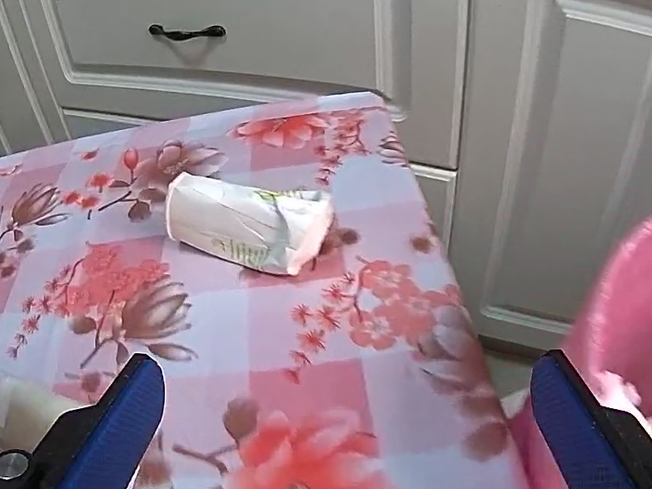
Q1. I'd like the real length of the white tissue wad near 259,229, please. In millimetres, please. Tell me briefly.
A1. Estimated 95mm.

